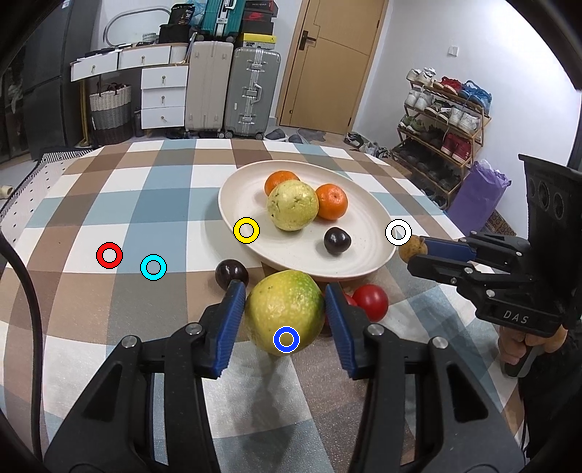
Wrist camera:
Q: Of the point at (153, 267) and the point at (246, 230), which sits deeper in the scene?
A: The point at (246, 230)
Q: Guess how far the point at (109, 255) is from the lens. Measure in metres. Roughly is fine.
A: 0.18 m
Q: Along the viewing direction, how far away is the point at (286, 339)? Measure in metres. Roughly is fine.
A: 0.10 m
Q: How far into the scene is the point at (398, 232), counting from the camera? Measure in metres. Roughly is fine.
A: 0.31 m
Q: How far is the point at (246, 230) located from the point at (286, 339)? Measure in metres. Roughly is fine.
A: 0.16 m
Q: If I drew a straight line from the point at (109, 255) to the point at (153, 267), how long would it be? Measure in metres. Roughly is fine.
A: 0.06 m
